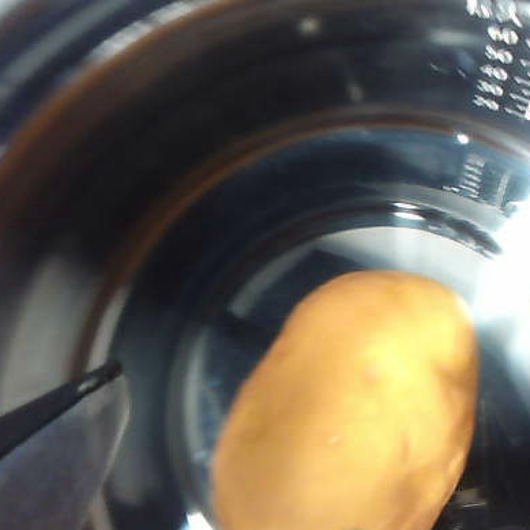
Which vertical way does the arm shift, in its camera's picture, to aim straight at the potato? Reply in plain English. In the gripper's camera frame, the direction toward the potato is down.
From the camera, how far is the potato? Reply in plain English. Seen from the camera, the potato lies at a depth of 13.8 cm.
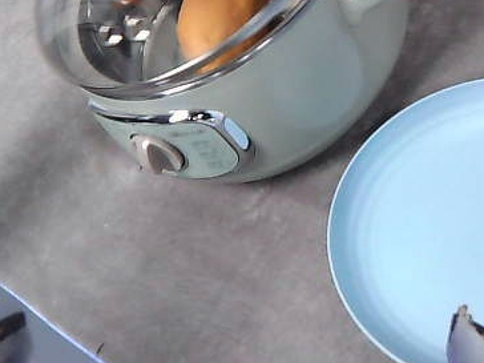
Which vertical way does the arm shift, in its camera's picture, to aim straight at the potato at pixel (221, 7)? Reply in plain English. In the gripper's camera frame, the direction toward the potato at pixel (221, 7) is up.
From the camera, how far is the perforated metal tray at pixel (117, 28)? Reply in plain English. Seen from the camera, the perforated metal tray at pixel (117, 28) lies at a depth of 47.2 cm.
